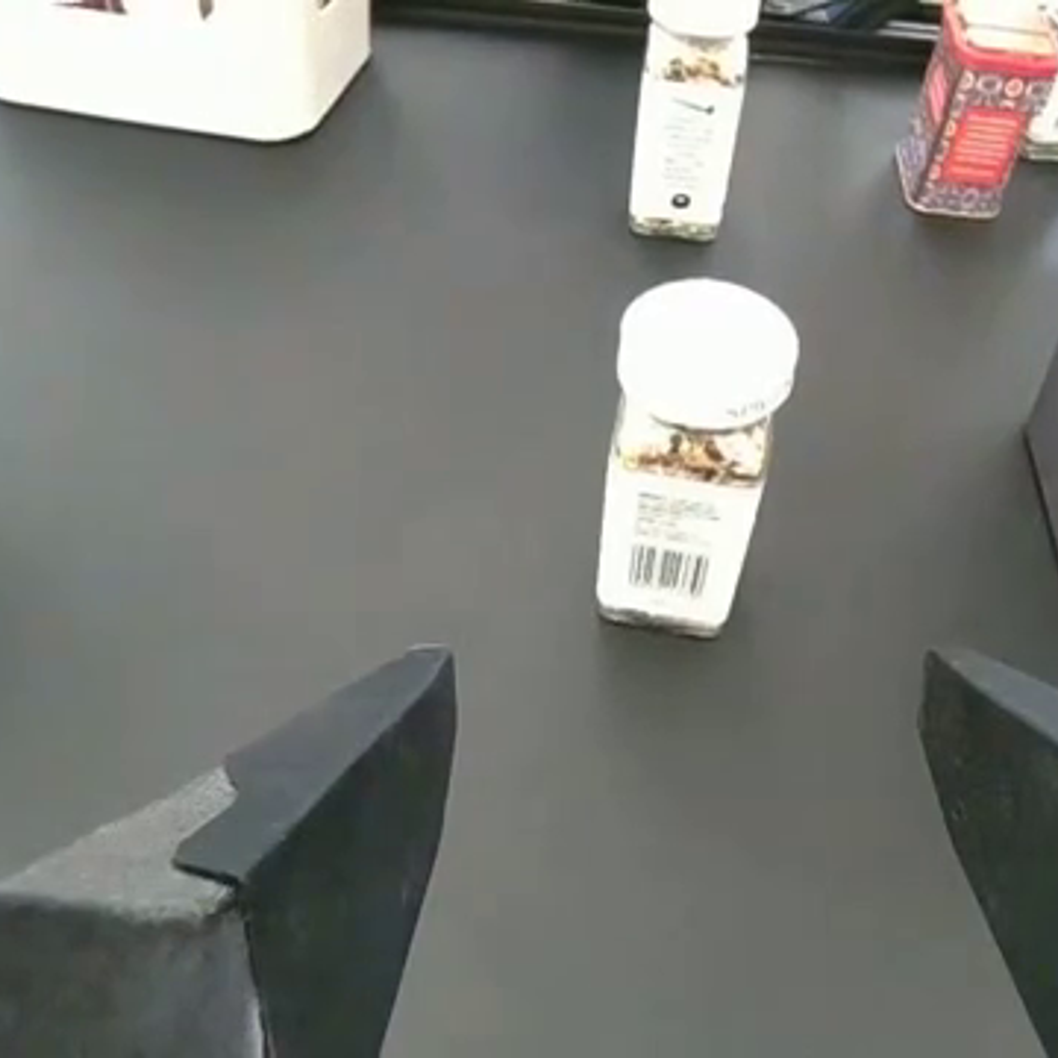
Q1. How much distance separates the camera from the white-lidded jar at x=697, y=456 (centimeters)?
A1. 24.6 cm

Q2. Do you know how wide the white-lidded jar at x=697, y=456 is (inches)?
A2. 1.6 in

